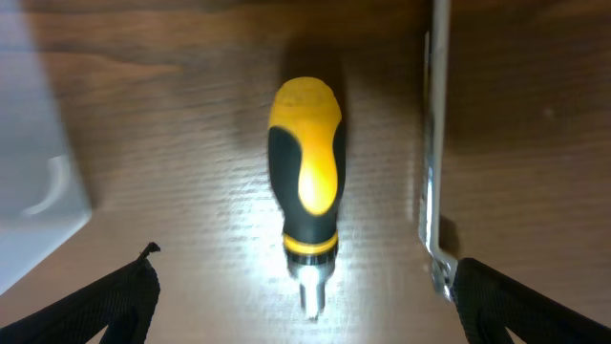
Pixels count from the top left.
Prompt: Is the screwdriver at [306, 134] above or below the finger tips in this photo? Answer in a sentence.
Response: The screwdriver at [306, 134] appears above the finger tips in the photo.

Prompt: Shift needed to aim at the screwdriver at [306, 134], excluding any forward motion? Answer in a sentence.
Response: 1 mm right and 39 mm up should do it.

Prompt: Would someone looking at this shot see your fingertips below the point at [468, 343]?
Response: No.

